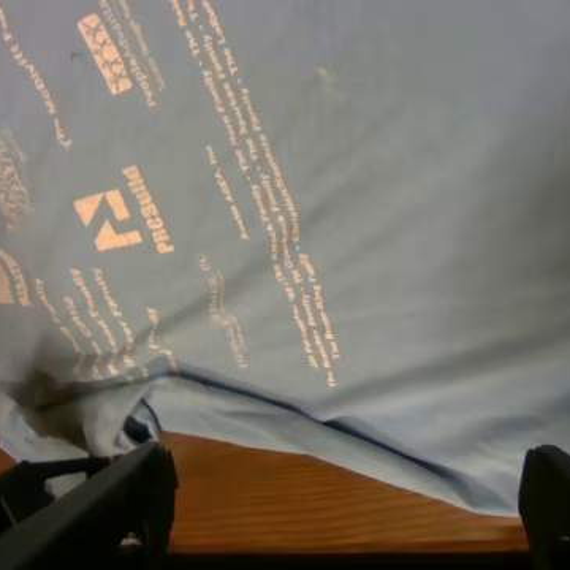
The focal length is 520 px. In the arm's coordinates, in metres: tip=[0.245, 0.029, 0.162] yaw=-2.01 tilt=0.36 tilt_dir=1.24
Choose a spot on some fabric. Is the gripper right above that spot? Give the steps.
Fabric: at (409, 238)
Where the gripper would land: (477, 201)
Error right in the picture ≈ -0.032 m
Error up in the picture ≈ -0.023 m
Picture right, in the arm's axes = (cos(yaw), sin(yaw)) = (cos(-2.01), sin(-2.01)) = (-0.425, -0.905)
Picture up, in the arm's axes = (-sin(yaw), cos(yaw)) = (0.905, -0.425)
Move = error right × picture right + error up × picture up = -0.032 × (-0.425, -0.905) + (-0.023) × (0.905, -0.425) = (-0.007, 0.039) m
Target = tip + move = (0.245, 0.029) + (-0.007, 0.039) = (0.238, 0.068) m
Length of the move = √((-0.007)² + 0.039²) = 0.040 m
Lined up (within 0.02 m)? 0.040 ≥ 0.02, so no
